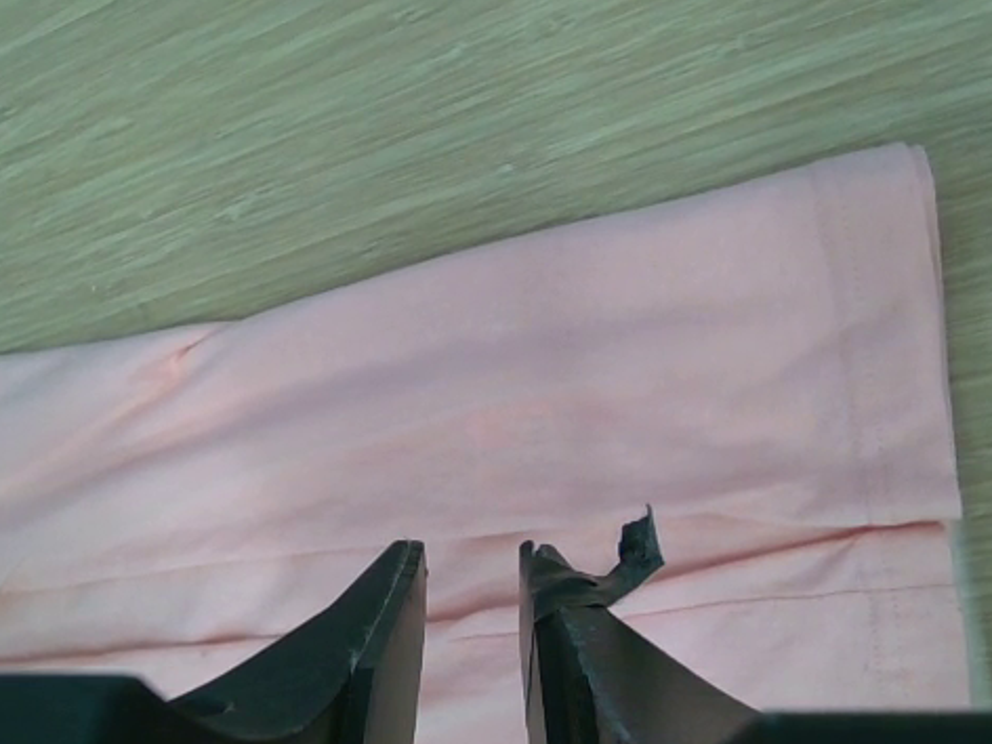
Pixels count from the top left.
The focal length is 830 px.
Prompt: how far left-right is the pink cloth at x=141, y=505 relative to the hand
A rough figure will do.
Response: Left: 13 centimetres.

Prompt: What is the depth gap between the gripper fingertips and the pink cloth, along the approach direction only? A rough figure will do.
Response: 11 centimetres.

